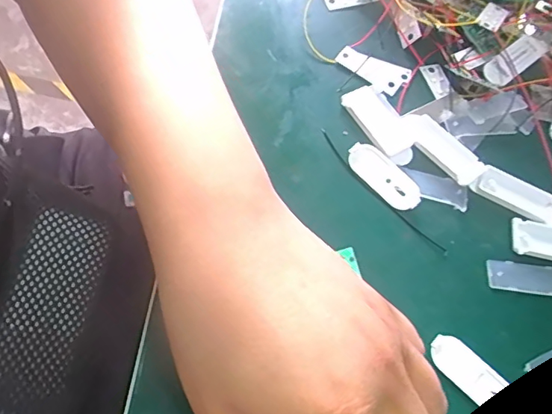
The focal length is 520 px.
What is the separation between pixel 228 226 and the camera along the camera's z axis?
20.2cm

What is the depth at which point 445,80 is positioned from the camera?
364 millimetres

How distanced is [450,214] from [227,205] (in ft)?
0.551

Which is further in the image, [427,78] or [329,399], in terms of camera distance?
[427,78]

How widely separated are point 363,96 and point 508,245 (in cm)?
12.8

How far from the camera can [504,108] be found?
35.5cm

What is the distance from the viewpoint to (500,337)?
0.933 ft

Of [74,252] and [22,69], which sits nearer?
[74,252]

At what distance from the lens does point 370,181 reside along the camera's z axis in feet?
1.051

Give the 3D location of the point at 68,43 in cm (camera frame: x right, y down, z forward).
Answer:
(-11.3, -8.9, 27.9)

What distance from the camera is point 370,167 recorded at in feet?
1.054

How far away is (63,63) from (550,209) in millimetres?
305

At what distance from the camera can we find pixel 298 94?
34.2 centimetres

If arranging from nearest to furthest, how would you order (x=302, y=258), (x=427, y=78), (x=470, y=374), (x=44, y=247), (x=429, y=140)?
(x=302, y=258), (x=470, y=374), (x=44, y=247), (x=429, y=140), (x=427, y=78)

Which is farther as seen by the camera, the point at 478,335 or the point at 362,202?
the point at 362,202

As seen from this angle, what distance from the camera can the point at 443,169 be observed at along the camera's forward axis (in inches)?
12.93

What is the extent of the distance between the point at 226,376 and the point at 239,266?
39 millimetres

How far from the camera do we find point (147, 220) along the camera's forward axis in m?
0.211

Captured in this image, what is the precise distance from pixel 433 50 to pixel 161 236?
25.6 centimetres

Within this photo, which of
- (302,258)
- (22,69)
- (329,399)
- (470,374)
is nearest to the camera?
(329,399)

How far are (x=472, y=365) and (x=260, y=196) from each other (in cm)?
15.0

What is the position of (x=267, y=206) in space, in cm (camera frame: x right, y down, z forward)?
(-0.4, 0.0, 21.7)

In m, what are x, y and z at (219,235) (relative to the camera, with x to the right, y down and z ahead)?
(-0.022, 0.011, 0.198)
